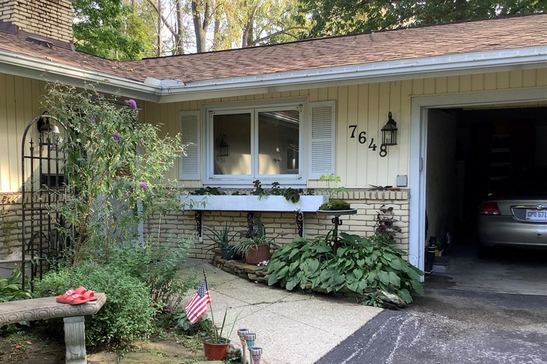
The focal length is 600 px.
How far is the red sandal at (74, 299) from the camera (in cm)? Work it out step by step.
Edge pixels: (56, 298), (88, 298)
True size ~ 23.3 cm
Apparent size = 88 - 56 = 32 px
Distance from the camera = focal length * true size / apparent size = 600 * 23.3 / 32 = 436.9 cm
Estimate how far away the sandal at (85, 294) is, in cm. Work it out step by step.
Edge pixels: (72, 300), (97, 295)
True size ~ 17.1 cm
Apparent size = sqrt((97 - 72)**2 + (300 - 295)**2) = 25 px
Distance from the camera = focal length * true size / apparent size = 600 * 17.1 / 25 = 410.4 cm
